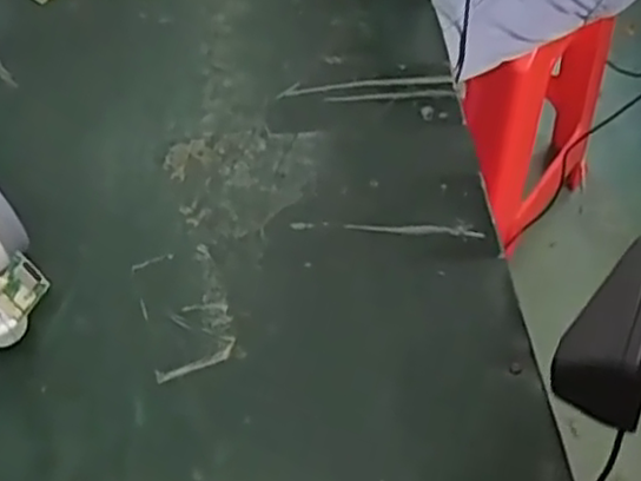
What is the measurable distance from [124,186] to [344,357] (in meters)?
0.13

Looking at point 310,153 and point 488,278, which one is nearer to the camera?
point 488,278

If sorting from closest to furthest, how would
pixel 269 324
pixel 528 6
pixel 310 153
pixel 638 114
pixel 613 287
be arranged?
pixel 613 287 < pixel 269 324 < pixel 310 153 < pixel 528 6 < pixel 638 114

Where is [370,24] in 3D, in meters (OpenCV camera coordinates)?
(0.027, -0.115, 0.413)

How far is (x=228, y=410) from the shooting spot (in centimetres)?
30.3

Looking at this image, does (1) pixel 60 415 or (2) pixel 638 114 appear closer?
(1) pixel 60 415

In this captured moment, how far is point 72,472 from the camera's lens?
0.949 ft

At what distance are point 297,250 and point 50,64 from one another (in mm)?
177

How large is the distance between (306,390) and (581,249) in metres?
0.97

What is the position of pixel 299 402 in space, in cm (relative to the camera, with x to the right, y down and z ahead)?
(-0.8, 6.1, 30.4)

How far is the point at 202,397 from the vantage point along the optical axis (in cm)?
30.7

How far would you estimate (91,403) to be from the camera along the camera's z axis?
0.995 feet

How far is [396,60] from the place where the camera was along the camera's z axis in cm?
39.9

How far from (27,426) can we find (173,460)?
2.24 inches

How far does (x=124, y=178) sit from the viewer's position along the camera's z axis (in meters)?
0.36

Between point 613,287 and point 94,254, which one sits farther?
point 94,254

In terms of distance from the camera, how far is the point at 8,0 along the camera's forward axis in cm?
43.1

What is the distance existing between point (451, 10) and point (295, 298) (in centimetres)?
42.9

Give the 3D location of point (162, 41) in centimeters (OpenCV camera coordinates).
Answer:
(-8.6, -10.7, 41.6)

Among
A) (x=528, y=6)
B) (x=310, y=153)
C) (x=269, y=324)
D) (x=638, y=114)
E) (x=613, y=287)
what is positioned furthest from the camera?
(x=638, y=114)

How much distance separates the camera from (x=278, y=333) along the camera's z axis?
12.60 inches

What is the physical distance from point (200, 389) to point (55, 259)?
0.09m

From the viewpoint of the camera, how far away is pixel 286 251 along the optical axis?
340 millimetres
